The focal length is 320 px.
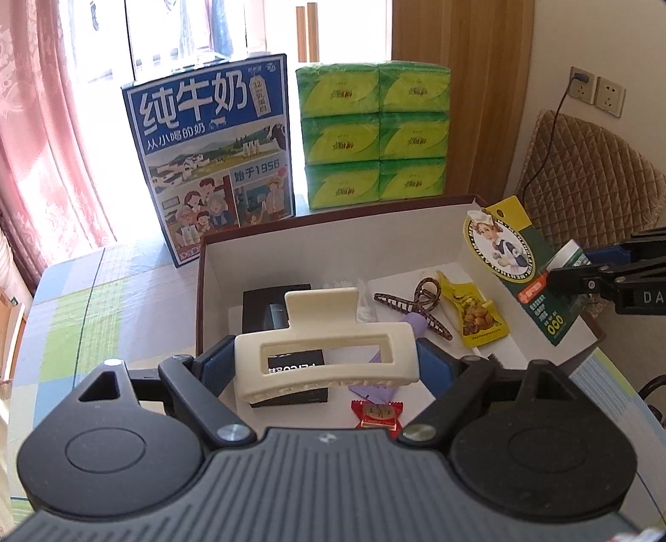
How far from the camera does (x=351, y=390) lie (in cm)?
31.6

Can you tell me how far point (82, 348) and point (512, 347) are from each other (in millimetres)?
580

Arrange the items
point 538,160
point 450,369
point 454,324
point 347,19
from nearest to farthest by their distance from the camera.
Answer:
point 450,369, point 454,324, point 347,19, point 538,160

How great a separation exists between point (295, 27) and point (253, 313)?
876 millimetres

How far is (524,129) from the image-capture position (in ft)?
2.543

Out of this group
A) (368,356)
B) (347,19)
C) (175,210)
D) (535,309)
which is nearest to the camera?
(535,309)

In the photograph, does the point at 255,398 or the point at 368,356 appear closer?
the point at 255,398

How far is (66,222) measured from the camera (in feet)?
3.492

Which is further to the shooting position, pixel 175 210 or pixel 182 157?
pixel 175 210

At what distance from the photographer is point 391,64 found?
0.437 meters

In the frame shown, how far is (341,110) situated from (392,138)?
0.339ft

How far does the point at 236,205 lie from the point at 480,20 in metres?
0.695

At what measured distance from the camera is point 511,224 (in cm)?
22.6

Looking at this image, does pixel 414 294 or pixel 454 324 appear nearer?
pixel 454 324

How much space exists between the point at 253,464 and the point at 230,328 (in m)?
0.338

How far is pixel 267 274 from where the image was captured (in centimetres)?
37.2

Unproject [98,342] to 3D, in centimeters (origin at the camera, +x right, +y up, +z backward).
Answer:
(-32.7, -10.2, -34.7)

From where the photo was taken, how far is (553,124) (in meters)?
0.633

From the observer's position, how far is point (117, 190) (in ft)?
3.684

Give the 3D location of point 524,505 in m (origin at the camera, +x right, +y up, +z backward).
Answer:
(0.032, -0.040, -0.035)

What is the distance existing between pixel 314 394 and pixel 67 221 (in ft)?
4.810

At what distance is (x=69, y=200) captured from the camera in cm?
101.9

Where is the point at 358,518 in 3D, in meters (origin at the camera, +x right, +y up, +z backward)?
(0.004, -0.039, -0.039)
